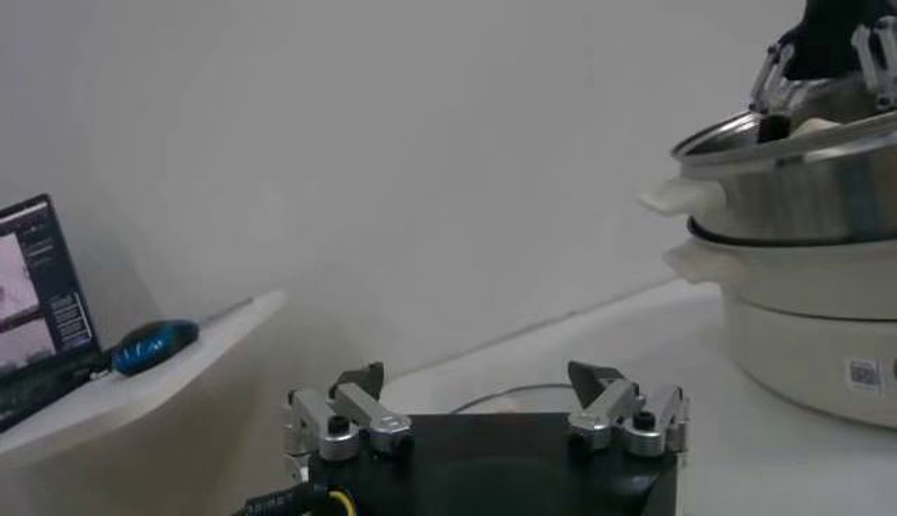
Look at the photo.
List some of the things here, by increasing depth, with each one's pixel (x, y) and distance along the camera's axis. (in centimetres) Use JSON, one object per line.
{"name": "stainless steel steamer pot", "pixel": [837, 184], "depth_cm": 27.6}
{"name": "white electric cooker", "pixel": [789, 202], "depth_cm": 30.1}
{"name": "blue computer mouse", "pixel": [149, 345], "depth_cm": 44.1}
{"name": "black laptop", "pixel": [49, 347], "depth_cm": 64.1}

